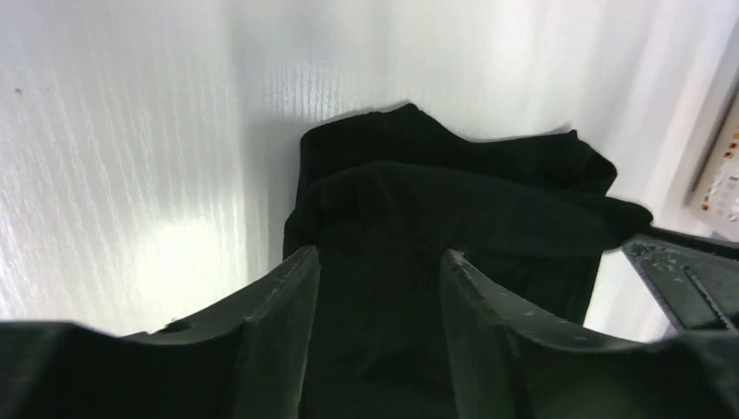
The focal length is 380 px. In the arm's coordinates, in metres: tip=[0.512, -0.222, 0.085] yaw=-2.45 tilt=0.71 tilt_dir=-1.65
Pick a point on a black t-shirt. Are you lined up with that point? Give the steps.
Black t-shirt: at (453, 201)
Going straight down, the gripper lands at: (322, 214)
Error right in the image: about 0.080 m
Error up in the image: about -0.005 m (measured in the arm's xy plane; from this camera angle, the point appears above the landing spot)
Image right, in the arm's axes = (cos(yaw), sin(yaw)) = (cos(-2.45), sin(-2.45)) = (-0.770, -0.638)
Image up, in the arm's axes = (-sin(yaw), cos(yaw)) = (0.638, -0.770)
Move = error right * image right + error up * image up = 0.080 * (-0.770, -0.638) + (-0.005) * (0.638, -0.770) = (-0.065, -0.047) m
Target = tip + move = (0.512, -0.222) + (-0.065, -0.047) = (0.447, -0.269) m
Distance to move = sqrt((-0.065)^2 + (-0.047)^2) = 0.080 m
Lined up (within 0.02 m)? 0.080 >= 0.02, so no
